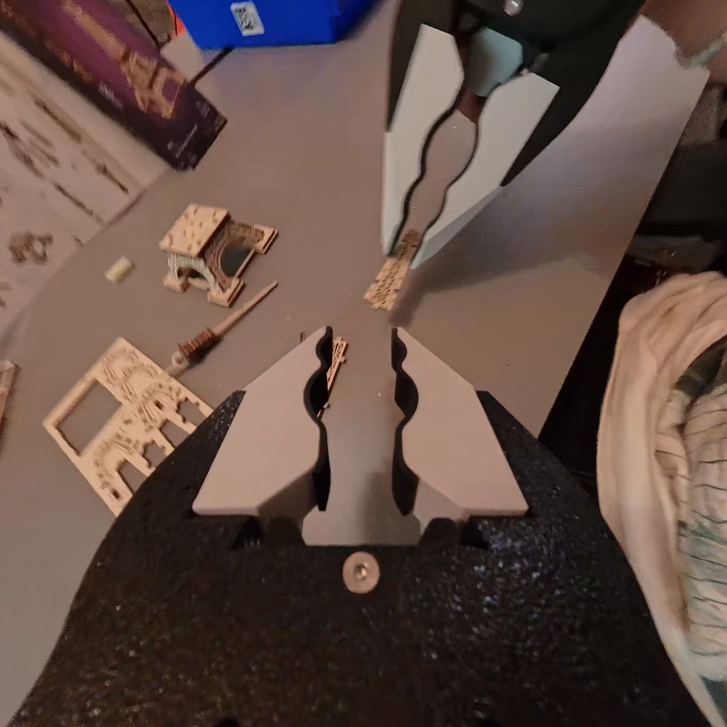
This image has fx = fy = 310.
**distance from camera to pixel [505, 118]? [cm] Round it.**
about 14 cm

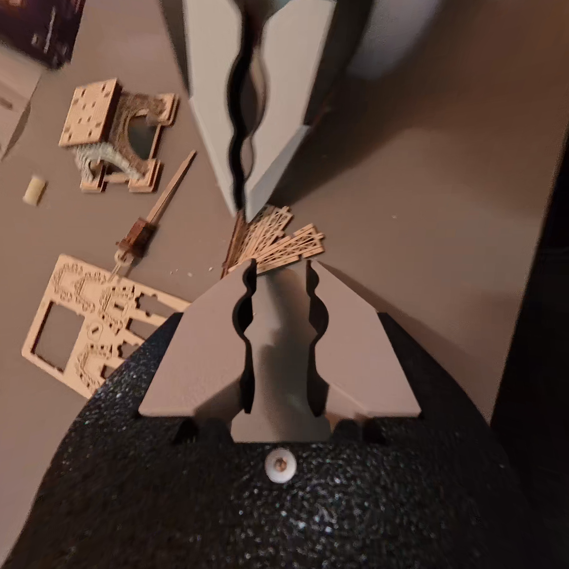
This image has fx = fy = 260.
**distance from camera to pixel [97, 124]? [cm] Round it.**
about 18 cm

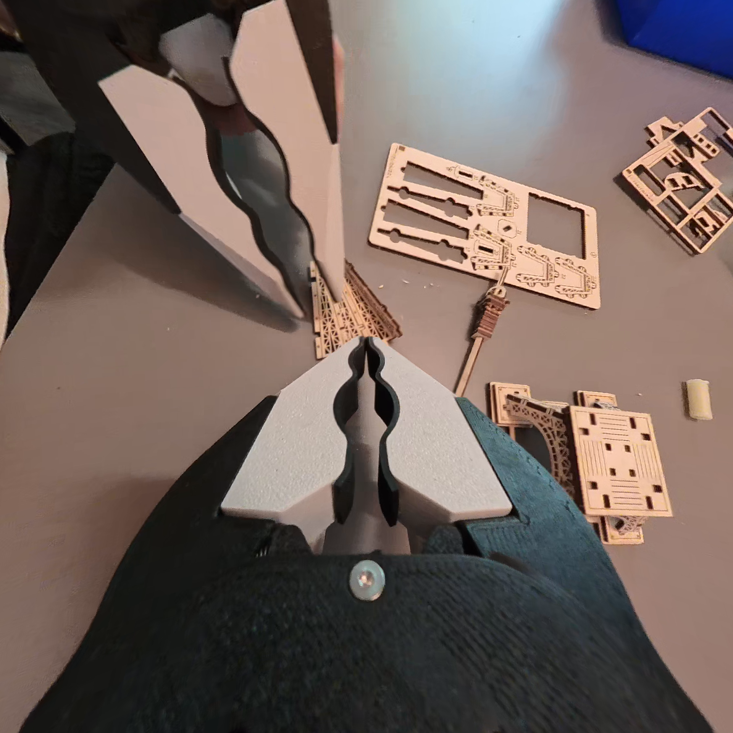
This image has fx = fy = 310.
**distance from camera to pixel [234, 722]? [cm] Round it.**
about 4 cm

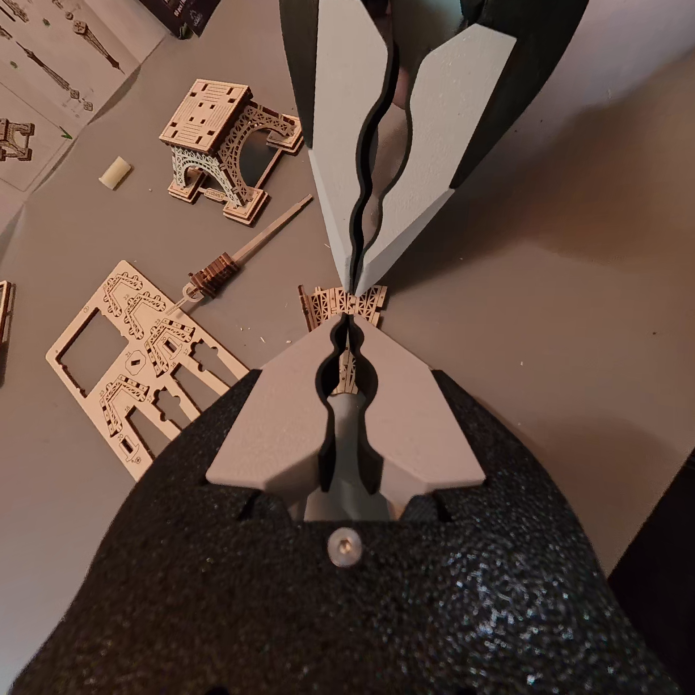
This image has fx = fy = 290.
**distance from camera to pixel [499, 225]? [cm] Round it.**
about 15 cm

